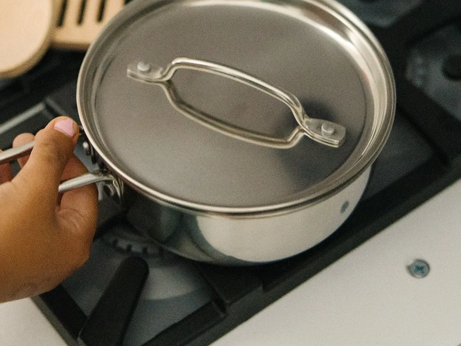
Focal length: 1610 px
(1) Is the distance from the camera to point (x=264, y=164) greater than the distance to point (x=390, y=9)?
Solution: No.
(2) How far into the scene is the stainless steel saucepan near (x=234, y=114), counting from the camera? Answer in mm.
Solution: 600 mm, roughly.
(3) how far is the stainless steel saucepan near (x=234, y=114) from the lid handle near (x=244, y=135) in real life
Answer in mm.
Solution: Just about 12 mm.
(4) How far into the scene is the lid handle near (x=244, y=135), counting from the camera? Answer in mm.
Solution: That's 591 mm.
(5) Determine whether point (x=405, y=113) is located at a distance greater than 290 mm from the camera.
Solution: Yes.
